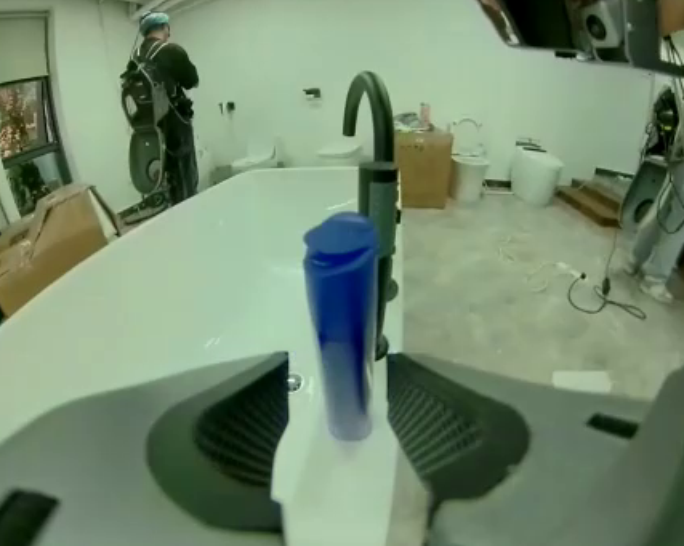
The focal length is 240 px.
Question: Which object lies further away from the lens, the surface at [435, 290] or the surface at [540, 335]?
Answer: the surface at [435, 290]

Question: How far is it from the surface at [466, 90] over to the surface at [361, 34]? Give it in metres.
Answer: 1.25 metres

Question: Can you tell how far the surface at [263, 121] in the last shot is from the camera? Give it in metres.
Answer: 2.42 metres

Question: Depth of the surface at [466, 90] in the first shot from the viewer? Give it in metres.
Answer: 1.90 metres

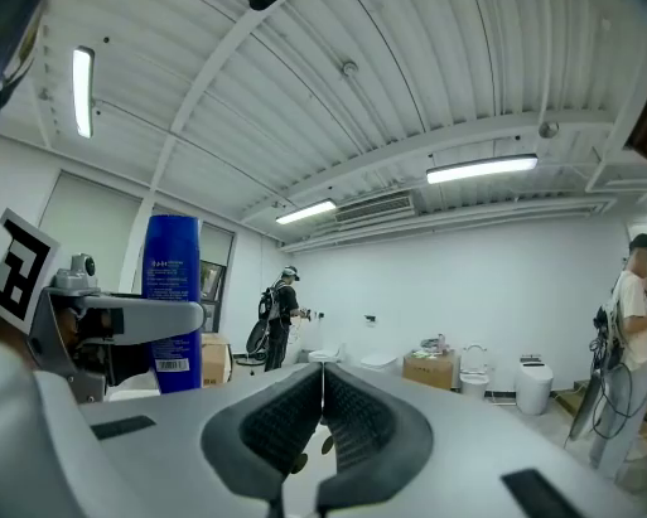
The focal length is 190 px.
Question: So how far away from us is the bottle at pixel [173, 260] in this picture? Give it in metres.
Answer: 0.15 metres

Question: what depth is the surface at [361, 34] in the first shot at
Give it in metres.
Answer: 1.73 metres

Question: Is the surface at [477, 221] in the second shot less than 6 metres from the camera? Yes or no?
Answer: yes

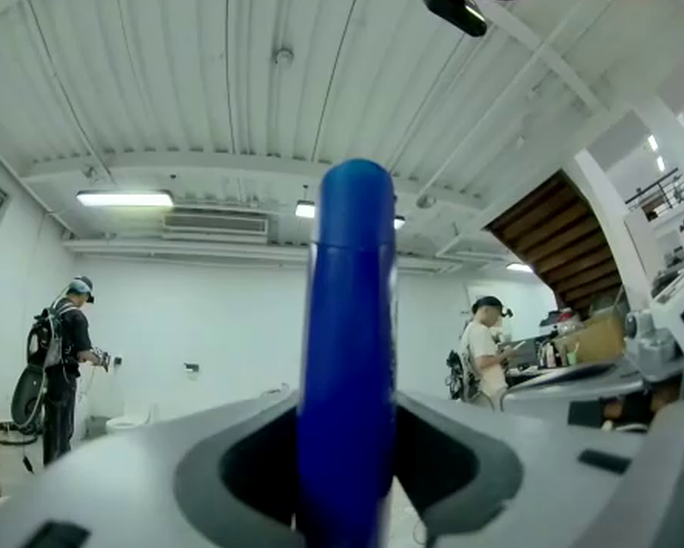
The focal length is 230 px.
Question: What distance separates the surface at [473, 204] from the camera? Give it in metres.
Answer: 2.49 metres

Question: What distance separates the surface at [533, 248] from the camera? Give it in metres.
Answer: 2.76 metres

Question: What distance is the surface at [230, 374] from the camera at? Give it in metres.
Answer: 2.63 metres

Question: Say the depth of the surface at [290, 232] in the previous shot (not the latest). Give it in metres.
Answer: 4.36 metres

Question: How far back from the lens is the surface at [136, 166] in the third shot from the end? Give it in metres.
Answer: 1.23 metres

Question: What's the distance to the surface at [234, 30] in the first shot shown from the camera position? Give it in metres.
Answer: 1.79 metres

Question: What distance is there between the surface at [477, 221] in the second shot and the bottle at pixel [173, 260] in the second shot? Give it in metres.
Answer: 3.34 metres

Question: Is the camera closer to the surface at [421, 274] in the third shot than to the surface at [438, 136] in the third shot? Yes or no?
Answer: no

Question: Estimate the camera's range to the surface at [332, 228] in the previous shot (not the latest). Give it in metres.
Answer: 3.64 metres

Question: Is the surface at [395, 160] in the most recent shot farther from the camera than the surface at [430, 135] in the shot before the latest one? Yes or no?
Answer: yes

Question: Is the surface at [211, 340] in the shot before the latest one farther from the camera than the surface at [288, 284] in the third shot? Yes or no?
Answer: no

